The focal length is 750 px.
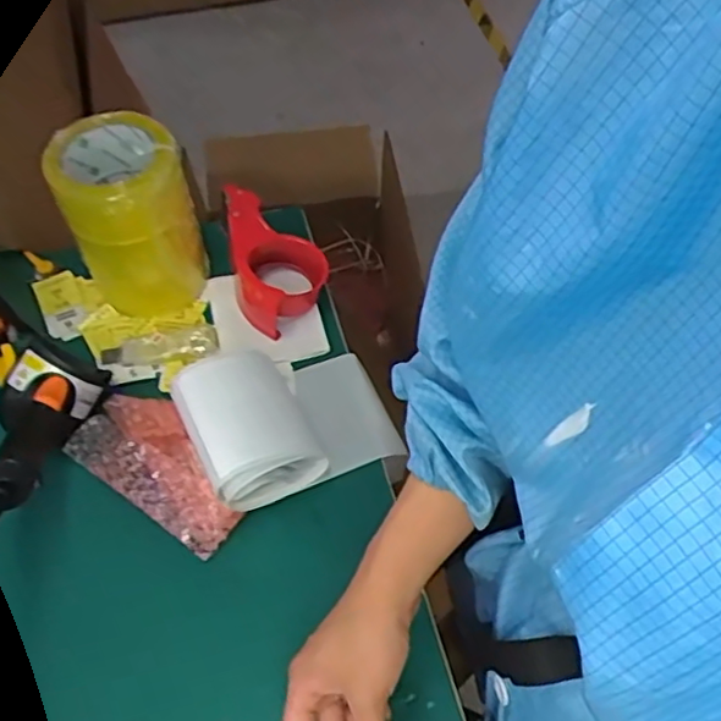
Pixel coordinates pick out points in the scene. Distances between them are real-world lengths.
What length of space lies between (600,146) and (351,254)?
1650mm

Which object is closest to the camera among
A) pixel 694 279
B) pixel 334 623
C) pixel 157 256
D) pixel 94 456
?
pixel 694 279

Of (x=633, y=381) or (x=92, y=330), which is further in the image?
(x=92, y=330)

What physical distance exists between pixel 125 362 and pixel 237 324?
0.371ft

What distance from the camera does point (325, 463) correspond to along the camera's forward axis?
622 mm

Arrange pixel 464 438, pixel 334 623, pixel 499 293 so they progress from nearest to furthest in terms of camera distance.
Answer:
1. pixel 499 293
2. pixel 464 438
3. pixel 334 623

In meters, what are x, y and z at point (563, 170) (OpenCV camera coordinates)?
(0.067, -0.063, 0.248)

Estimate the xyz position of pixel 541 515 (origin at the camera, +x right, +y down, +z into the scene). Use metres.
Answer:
(0.082, 0.070, 0.339)

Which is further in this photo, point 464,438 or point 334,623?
point 334,623

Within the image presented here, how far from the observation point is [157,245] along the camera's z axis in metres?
0.70

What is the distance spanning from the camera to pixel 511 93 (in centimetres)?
35.6

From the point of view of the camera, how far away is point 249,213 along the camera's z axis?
2.536ft

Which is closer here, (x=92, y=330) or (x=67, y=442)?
(x=67, y=442)

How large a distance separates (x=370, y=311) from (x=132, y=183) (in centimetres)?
113.0

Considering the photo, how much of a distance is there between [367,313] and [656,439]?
146.2 cm

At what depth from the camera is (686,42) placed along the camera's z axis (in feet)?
0.68

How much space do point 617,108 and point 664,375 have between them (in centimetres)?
9.9

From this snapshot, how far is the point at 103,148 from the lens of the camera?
691 millimetres

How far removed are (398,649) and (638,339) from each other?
0.27 metres

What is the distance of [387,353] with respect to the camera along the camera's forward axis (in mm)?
1715

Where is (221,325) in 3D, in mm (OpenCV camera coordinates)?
(-132, -33, 712)

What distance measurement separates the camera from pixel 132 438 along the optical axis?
2.103 ft

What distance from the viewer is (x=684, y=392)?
10.44 inches
